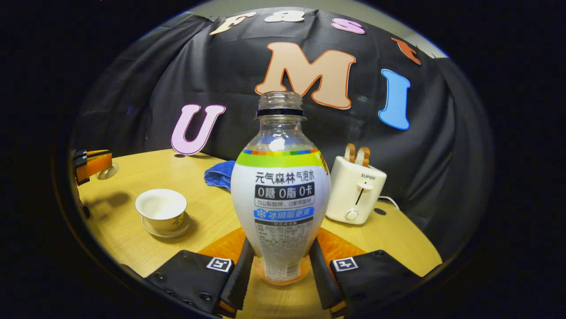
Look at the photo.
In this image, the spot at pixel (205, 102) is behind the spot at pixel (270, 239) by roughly 513 millimetres.
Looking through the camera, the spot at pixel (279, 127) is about 75 millimetres away.
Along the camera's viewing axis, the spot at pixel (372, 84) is 400 millimetres out.
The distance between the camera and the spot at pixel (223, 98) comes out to 555 millimetres.
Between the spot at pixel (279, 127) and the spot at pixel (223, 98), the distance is 638 millimetres.
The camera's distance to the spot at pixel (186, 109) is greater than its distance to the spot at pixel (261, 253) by 512 millimetres.
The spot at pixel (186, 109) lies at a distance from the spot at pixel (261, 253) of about 835 millimetres.
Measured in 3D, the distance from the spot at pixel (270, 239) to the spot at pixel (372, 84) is 635 millimetres.
